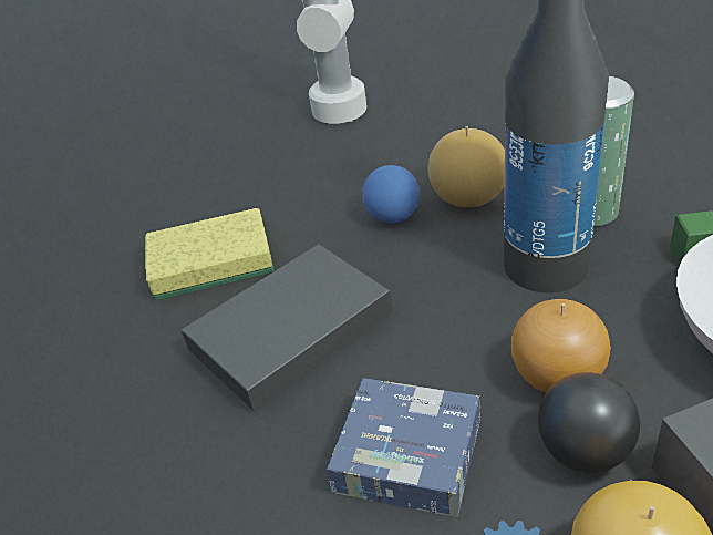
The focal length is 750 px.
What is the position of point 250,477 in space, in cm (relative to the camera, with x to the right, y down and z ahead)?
(-7.6, 15.0, 54.2)

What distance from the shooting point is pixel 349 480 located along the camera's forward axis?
1.659 feet

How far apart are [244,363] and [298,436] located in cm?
7.4

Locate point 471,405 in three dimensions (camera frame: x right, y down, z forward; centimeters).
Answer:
(8.1, 9.8, 52.9)

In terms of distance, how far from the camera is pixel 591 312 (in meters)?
0.540

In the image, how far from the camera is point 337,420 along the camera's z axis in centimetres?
57.1

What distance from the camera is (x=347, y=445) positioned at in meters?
0.517

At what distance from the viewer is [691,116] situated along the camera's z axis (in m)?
0.833

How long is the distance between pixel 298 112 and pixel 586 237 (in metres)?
0.452

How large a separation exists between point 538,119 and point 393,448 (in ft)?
0.842

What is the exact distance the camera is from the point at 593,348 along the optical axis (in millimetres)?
523

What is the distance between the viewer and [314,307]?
0.632m

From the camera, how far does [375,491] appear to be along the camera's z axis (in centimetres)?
50.5

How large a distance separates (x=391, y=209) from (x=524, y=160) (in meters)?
0.174
